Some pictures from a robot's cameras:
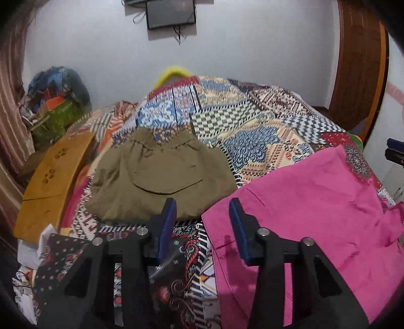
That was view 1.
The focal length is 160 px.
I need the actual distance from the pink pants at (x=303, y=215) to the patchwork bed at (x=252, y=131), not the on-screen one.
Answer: 21.2 centimeters
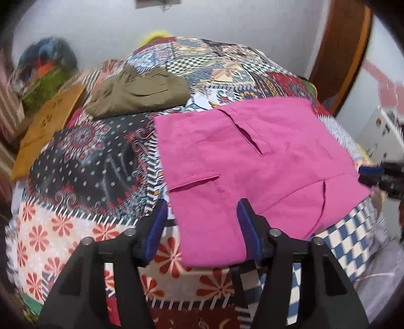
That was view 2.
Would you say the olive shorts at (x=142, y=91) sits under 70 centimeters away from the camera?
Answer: yes
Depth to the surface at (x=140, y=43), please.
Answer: 106.0 centimeters
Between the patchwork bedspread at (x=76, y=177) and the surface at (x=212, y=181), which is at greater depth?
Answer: the patchwork bedspread at (x=76, y=177)
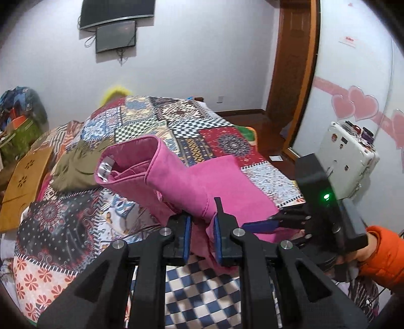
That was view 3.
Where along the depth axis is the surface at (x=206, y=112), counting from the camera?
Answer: 70.4 centimeters
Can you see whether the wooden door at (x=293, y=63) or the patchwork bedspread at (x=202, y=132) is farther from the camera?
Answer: the wooden door
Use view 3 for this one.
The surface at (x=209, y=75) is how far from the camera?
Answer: 163.8 centimeters
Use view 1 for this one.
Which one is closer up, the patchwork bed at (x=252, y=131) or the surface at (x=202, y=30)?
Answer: the patchwork bed at (x=252, y=131)
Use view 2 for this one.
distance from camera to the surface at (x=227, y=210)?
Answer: 12.3 centimeters
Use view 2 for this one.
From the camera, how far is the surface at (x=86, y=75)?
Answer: 64.1 centimeters
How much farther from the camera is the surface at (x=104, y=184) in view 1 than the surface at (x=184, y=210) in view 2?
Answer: 11.1 centimeters
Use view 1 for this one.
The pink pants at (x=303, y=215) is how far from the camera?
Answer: 16.4 centimeters
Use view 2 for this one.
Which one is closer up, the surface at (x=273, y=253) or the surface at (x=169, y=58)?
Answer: the surface at (x=273, y=253)
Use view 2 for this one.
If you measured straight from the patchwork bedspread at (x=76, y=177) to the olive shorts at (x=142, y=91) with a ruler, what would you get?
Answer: 25.2 centimeters
